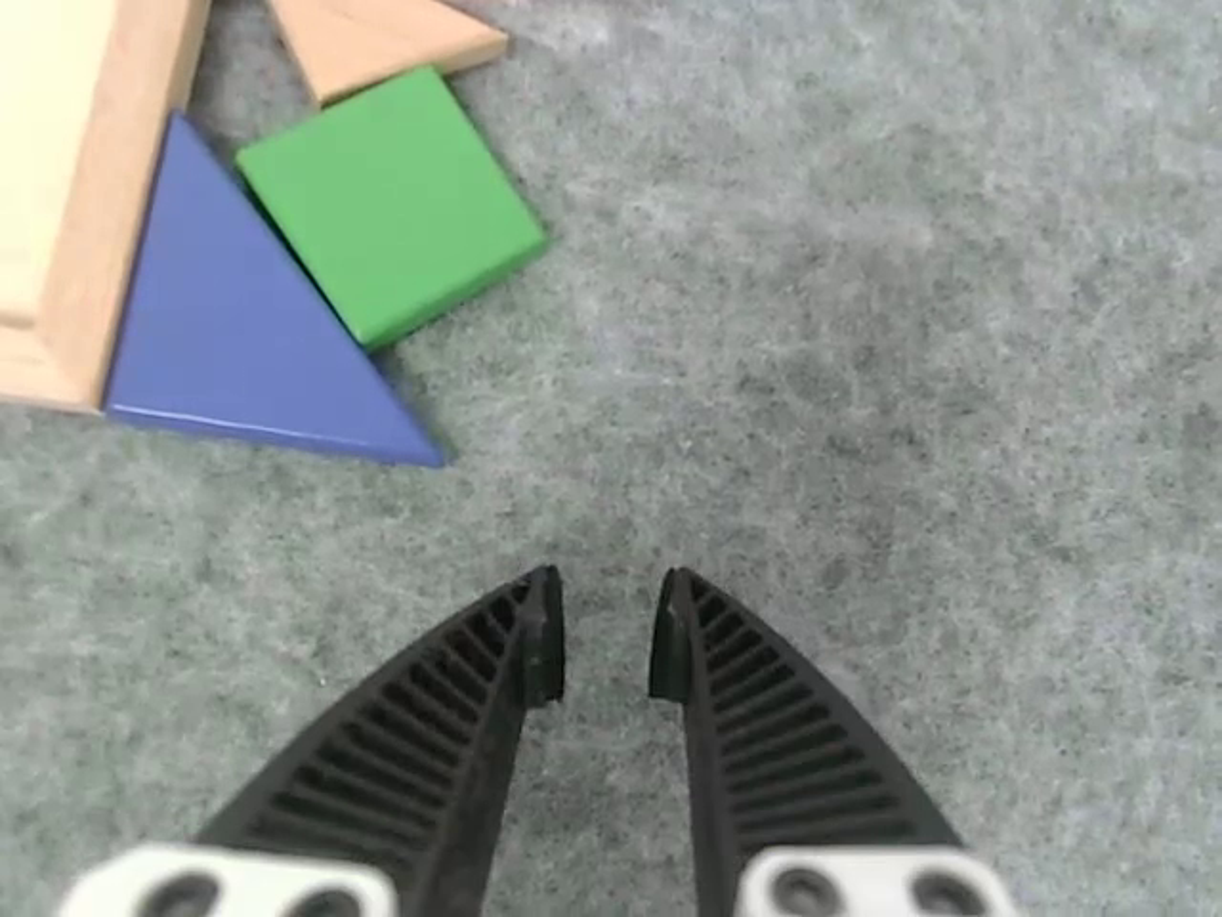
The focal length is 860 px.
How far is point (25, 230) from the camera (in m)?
0.125
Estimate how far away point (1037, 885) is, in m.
0.159
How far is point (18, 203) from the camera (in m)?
0.125
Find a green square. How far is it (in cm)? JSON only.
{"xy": [394, 203], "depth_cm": 13.7}
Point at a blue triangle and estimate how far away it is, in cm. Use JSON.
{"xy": [241, 323], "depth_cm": 12.8}
